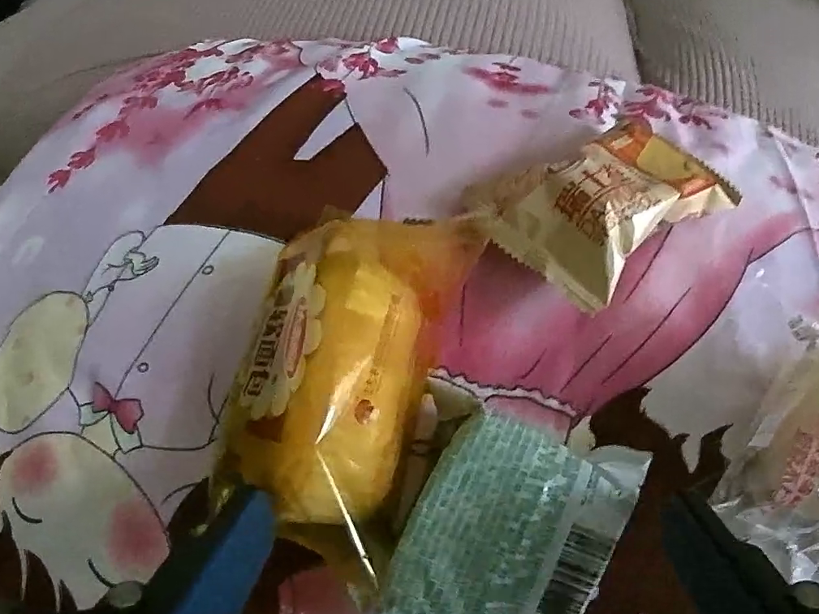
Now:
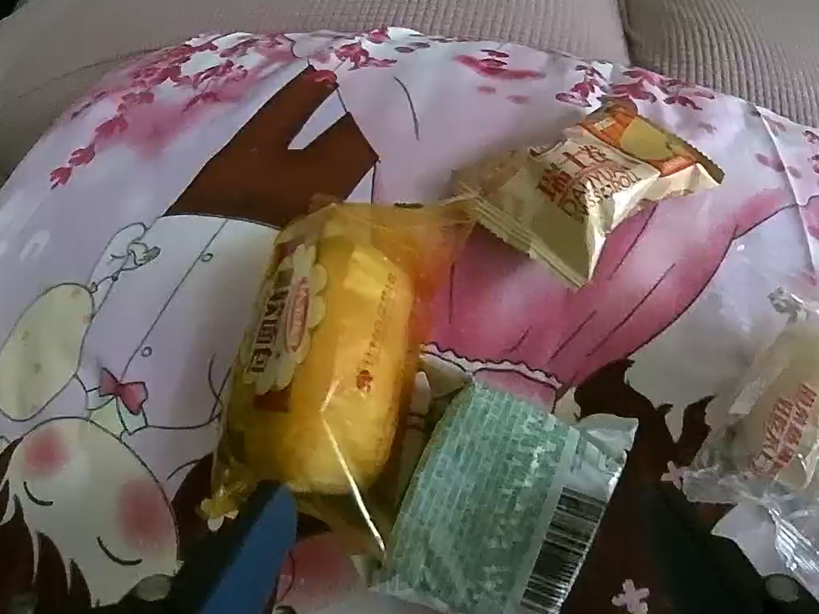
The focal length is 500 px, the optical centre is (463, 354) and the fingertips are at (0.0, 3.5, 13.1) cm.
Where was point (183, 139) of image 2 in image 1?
[184, 146]
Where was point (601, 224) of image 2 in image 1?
[621, 246]
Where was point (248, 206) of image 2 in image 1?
[251, 217]
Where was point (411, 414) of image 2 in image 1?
[415, 441]
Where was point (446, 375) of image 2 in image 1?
[455, 399]
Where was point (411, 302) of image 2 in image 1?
[419, 323]
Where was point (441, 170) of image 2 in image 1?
[453, 186]
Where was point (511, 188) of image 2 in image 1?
[527, 206]
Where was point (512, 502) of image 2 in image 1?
[519, 536]
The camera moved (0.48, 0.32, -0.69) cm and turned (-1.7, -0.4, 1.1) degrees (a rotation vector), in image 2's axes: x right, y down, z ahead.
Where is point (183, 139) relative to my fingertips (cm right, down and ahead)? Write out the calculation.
Match in image 1: (184, 146)
Lens distortion: too large to triangulate
Depth by eye ≈ 21.0 cm
Right of the camera ≈ -14.4 cm
Down from the camera ≈ -11.1 cm
Offset = (right, down, depth) - fingertips = (-14.4, -11.1, 21.0) - (0.0, 3.5, 13.1) = (-14.4, -14.6, 7.9) cm
Between the fingers? no
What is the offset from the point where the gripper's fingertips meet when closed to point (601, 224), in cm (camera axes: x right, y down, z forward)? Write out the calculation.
Match in image 1: (621, 246)
Lens distortion: small
Corrected for the turn = (621, 246) rotated by (1.7, 0.4, -1.1) degrees = (624, 227)
Disparity in x = 624 - 601 = 23 px
Pixels from centre = 624 - 463 = 161 px
Depth = (focal length * move right - pixels from centre * move ahead) / disparity = (500 * 0.48 - 161 * (-0.69)) / 23 = (240 - (-111.09)) / 23 = 351.09 / 23 = 15.3 cm
Right of the camera ≈ 4.5 cm
Down from the camera ≈ -4.2 cm
Offset = (right, down, depth) - fingertips = (4.5, -4.2, 15.3) - (0.0, 3.5, 13.1) = (4.5, -7.7, 2.2) cm
Between the fingers? no
